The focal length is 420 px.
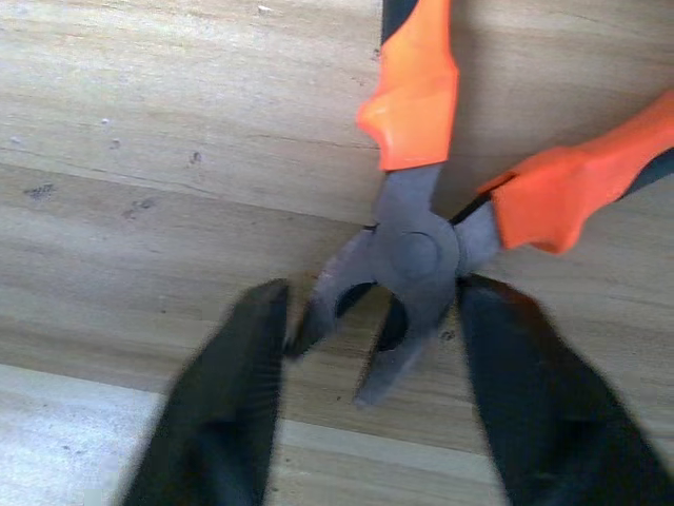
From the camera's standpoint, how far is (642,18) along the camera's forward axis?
0.292 feet

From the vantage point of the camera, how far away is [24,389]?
126mm

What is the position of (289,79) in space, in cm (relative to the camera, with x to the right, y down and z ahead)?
(-1.0, -4.0, 9.8)

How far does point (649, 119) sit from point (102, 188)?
0.413 feet

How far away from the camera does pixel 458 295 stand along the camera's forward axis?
0.091 metres

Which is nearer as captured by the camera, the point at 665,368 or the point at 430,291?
the point at 430,291

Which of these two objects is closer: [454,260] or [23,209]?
[454,260]

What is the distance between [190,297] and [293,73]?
6.4 cm

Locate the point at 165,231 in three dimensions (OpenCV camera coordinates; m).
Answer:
(-0.044, -0.005, 0.110)

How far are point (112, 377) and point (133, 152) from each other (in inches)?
2.64

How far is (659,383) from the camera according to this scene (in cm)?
11.1

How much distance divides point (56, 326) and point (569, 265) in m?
0.143

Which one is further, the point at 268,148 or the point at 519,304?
the point at 268,148

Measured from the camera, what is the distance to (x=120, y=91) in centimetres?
10.2

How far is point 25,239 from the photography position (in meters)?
0.113

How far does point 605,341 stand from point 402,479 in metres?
0.070

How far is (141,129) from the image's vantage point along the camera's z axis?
4.09 inches

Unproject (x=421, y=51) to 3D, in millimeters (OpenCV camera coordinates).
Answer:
(17, -37, 76)

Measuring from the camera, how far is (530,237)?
0.085 meters

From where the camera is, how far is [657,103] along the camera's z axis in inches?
3.32
